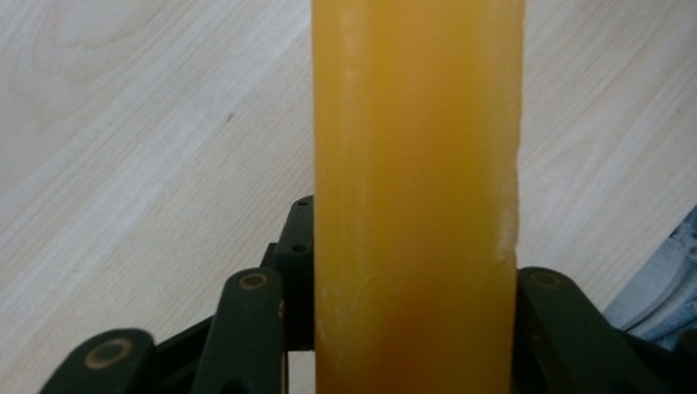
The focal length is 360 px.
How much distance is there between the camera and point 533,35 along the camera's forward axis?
0.163m

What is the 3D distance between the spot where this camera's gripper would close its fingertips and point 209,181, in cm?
8.1

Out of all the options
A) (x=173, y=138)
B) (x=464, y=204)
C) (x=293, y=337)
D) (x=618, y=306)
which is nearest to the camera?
(x=464, y=204)

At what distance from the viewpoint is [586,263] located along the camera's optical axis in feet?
0.562

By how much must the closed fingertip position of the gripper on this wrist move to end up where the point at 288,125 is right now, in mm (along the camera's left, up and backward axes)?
(36, 39, -42)

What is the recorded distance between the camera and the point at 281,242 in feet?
0.289

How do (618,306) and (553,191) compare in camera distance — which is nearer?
(553,191)

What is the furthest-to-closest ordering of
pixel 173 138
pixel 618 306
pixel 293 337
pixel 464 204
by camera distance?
pixel 618 306 → pixel 173 138 → pixel 293 337 → pixel 464 204

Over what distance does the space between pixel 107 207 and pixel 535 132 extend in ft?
0.632

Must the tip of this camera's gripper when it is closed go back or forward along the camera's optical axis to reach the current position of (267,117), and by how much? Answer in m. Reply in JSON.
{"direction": "forward", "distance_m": 0.041}

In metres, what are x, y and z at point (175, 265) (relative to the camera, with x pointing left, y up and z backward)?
(0.075, -0.029, -0.154)

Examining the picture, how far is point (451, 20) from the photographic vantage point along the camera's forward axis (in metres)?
0.054

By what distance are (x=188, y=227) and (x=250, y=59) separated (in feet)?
0.252

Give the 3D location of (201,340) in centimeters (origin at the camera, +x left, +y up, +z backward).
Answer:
(2.9, -2.8, -7.0)

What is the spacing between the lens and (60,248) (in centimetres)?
14.9

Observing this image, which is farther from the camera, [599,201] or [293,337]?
[599,201]

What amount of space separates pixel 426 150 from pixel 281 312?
0.039m

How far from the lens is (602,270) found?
0.565 feet

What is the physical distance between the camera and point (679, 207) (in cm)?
17.4

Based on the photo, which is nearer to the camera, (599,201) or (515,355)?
(515,355)

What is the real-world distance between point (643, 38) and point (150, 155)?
9.13 inches

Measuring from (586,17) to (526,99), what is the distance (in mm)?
48

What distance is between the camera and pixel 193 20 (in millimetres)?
149

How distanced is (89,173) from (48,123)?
2.5 centimetres

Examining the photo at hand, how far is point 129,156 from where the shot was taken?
150 millimetres

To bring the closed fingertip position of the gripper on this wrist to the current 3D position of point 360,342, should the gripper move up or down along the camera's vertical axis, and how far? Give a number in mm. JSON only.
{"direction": "down", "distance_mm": 17}

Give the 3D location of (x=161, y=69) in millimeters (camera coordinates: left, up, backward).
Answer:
(78, 54, -149)
